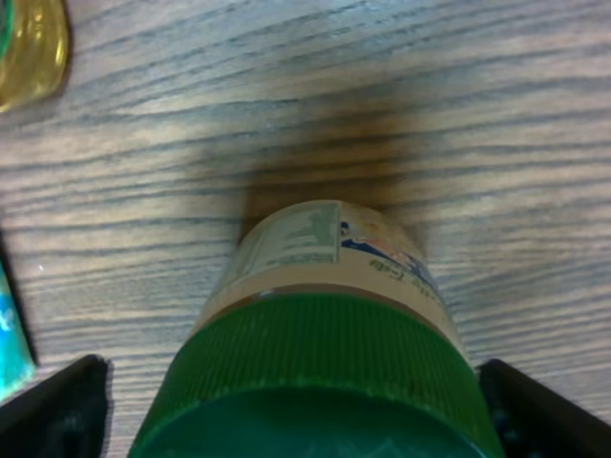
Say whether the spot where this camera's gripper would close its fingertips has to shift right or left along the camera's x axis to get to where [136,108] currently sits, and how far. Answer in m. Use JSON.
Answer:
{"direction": "left", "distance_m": 0.051}

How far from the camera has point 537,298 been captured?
0.140 metres

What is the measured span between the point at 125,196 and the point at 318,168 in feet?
0.213

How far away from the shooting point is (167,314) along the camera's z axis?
0.152 m

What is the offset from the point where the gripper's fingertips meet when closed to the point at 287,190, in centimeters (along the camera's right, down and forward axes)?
(-0.5, -4.7, 3.7)

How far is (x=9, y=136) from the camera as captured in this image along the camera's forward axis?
0.433ft

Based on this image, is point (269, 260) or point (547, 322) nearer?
point (269, 260)

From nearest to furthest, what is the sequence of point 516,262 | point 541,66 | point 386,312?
1. point 386,312
2. point 541,66
3. point 516,262

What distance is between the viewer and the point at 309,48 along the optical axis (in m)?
0.117

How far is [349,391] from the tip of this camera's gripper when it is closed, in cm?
4.2

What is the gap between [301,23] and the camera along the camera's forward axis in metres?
0.115

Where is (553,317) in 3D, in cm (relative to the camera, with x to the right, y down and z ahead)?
(8.5, 3.1, 14.2)

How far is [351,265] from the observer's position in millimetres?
85

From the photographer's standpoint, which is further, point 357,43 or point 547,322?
point 547,322

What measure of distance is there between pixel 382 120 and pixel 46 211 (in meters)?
0.116

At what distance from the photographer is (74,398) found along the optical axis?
0.079 metres

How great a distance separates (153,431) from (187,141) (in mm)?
90

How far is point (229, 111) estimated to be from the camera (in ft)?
0.409

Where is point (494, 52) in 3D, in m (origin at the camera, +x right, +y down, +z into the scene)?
(0.053, -0.049, 0.114)

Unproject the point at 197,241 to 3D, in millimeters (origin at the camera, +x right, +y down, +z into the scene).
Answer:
(-37, 4, 141)

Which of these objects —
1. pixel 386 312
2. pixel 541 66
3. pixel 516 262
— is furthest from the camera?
pixel 516 262

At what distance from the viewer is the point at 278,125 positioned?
0.125 metres

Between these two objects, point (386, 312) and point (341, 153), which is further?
point (341, 153)

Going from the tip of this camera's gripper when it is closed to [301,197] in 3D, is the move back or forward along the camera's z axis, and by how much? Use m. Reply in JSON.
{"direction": "forward", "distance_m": 0.038}

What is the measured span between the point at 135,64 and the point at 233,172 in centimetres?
4.3

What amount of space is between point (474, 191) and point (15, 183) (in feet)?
0.494

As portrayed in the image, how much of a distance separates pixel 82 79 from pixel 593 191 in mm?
160
